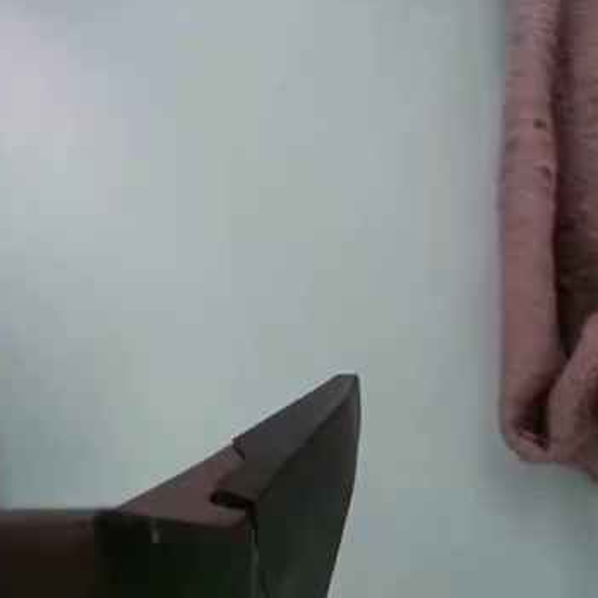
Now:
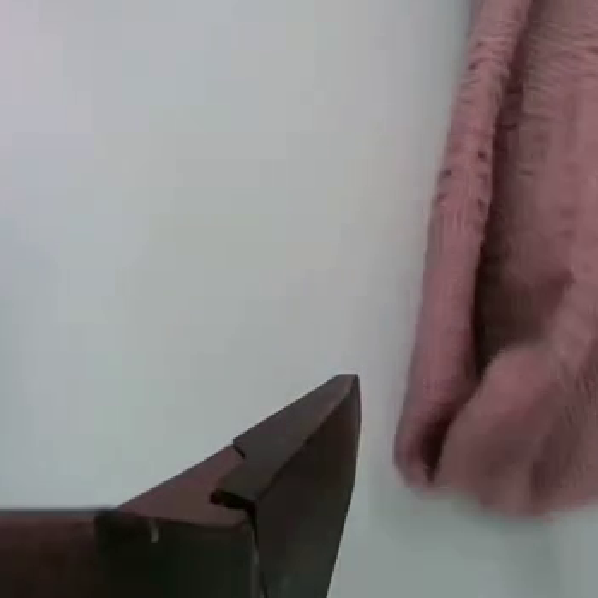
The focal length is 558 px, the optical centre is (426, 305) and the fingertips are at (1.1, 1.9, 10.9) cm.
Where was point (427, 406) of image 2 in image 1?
[524, 377]
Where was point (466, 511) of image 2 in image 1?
[577, 479]
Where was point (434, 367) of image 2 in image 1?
[523, 338]
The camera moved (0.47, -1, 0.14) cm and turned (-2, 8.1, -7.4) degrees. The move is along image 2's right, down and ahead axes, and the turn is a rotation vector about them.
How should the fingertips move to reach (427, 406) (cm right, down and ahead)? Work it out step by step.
In image 1: (524, 377)
Lens distortion: small
Without the rotation = (524, 377) rotated by (2, -8.1, 7.4) degrees = (435, 363)
Shift in y = 363 - 406 = -43 px
Pixels from centre = 363 - 305 = 58 px
Depth = (focal length * move down - pixels from centre * move ahead) / shift = (558 * (-1) - 58 * 0.14) / (-43) = (-558 - 8.12) / (-43) = -566.12 / (-43) = 13.2 cm
Right of the camera = (x - centre x) * depth / focal length = (427 - 426) * 13.2 / 558 = 0.0 cm
Down from the camera = (y - centre y) * depth / focal length = (406 - 305) * 13.2 / 558 = 2.4 cm
Offset = (right, down, depth) - fingertips = (0.0, 2.4, 13.2) - (1.1, 1.9, 10.9) = (-1.1, 0.5, 2.3) cm
Would closing now pinch that exact spot? no
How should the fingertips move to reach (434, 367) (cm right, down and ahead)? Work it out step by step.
In image 1: (523, 338)
Lens distortion: small
Without the rotation = (523, 338) rotated by (2, -8.1, 7.4) degrees = (440, 325)
Shift in y = 325 - 367 = -42 px
Pixels from centre = 325 - 305 = 20 px
Depth = (focal length * move down - pixels from centre * move ahead) / shift = (558 * (-1) - 20 * 0.14) / (-42) = (-558 - 2.8) / (-42) = -560.8 / (-42) = 13.4 cm
Right of the camera = (x - centre x) * depth / focal length = (434 - 426) * 13.4 / 558 = 0.2 cm
Down from the camera = (y - centre y) * depth / focal length = (367 - 305) * 13.4 / 558 = 1.5 cm
Offset = (right, down, depth) - fingertips = (0.2, 1.5, 13.4) - (1.1, 1.9, 10.9) = (-0.9, -0.4, 2.5) cm
Would closing now pinch that exact spot? no
